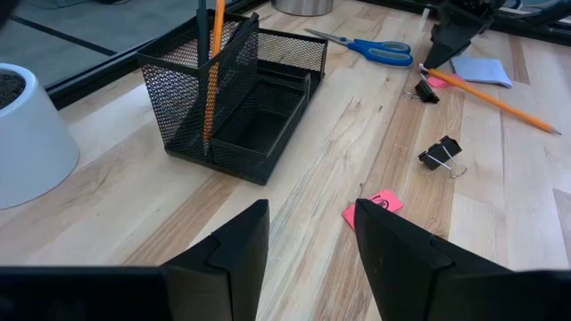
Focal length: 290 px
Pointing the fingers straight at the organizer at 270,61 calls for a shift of 1.3 inches left and 2.0 inches up.
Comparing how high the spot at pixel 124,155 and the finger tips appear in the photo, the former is higher.
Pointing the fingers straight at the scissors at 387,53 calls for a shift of 5.5 inches right and 2.5 inches up.
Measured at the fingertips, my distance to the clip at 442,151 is 8.4 inches.
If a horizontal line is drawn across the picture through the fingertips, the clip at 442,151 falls above it.
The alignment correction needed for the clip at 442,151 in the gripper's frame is 5.3 inches right and 1.0 inches down.
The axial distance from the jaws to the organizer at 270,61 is 12.8 inches.
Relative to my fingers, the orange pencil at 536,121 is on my right.
